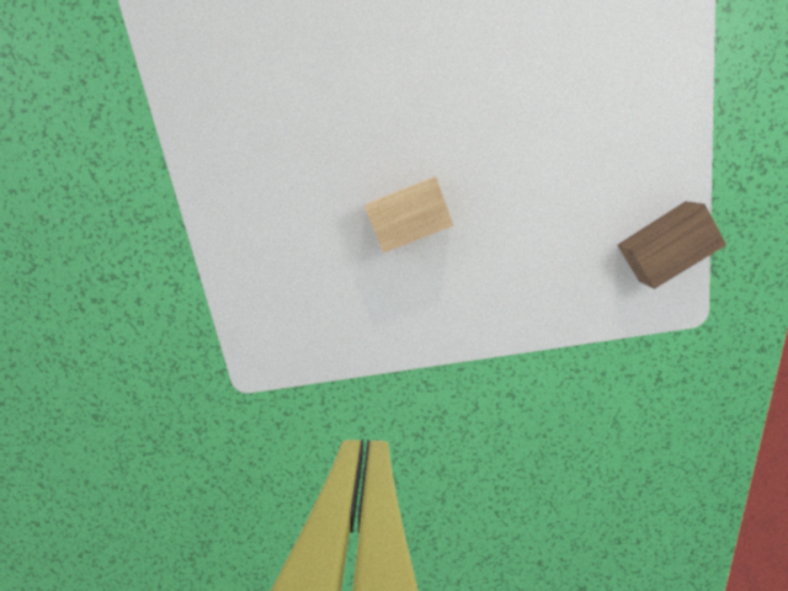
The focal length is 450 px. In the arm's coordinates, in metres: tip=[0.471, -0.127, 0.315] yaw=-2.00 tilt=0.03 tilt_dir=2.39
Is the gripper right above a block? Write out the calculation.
Block: pixel (409, 214)
Where the gripper would land: (389, 275)
Offset right in the image ≈ 0.016 m
Offset up in the image ≈ 0.054 m
Image right, in the arm's axes = (cos(yaw), sin(yaw)) = (cos(-2.00), sin(-2.00)) = (-0.416, -0.909)
Image up, in the arm's axes = (-sin(yaw), cos(yaw)) = (0.909, -0.416)
Move = offset right × image right + offset up × image up = 0.016 × (-0.416, -0.909) + 0.054 × (0.909, -0.416) = (0.042, -0.037) m
Goal = tip + move = (0.471, -0.127) + (0.042, -0.037) = (0.513, -0.164) m
Length of the move = √(0.042² + (-0.037)²) = 0.056 m
Lined up (within 0.02 m)? 0.056 ≥ 0.02, so no
